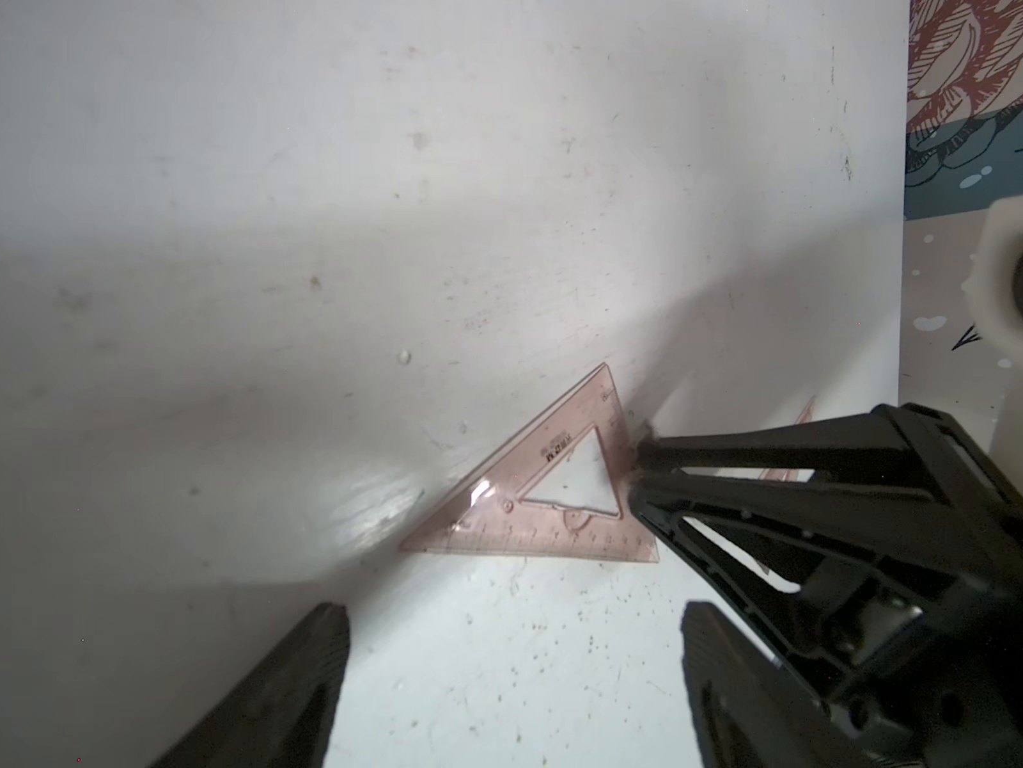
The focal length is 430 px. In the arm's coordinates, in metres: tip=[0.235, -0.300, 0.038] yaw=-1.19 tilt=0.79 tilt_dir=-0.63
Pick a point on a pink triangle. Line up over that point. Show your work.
Pink triangle: pixel (541, 535)
Going straight down, the gripper lands at: (450, 569)
Gap right in the image ~ 0.033 m
Gap up in the image ~ 0.000 m
Image right, in the arm's axes = (cos(yaw), sin(yaw)) = (cos(-1.19), sin(-1.19)) = (0.372, -0.928)
Image up, in the arm's axes = (-sin(yaw), cos(yaw)) = (0.928, 0.372)
Move = gap right * image right + gap up * image up = 0.033 * (0.372, -0.928) + 0.000 * (0.928, 0.372) = (0.012, -0.031) m
Target = tip + move = (0.235, -0.300) + (0.012, -0.031) = (0.247, -0.331) m
Length of the move = sqrt(0.012**2 + (-0.031)**2) = 0.033 m
Lined up already (within 0.02 m)? 0.033 >= 0.02, so no
